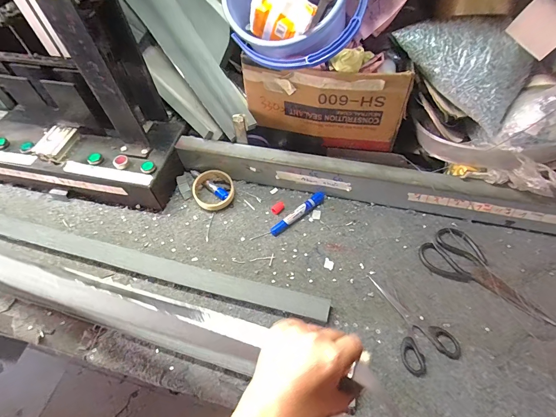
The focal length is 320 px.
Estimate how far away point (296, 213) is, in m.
0.646
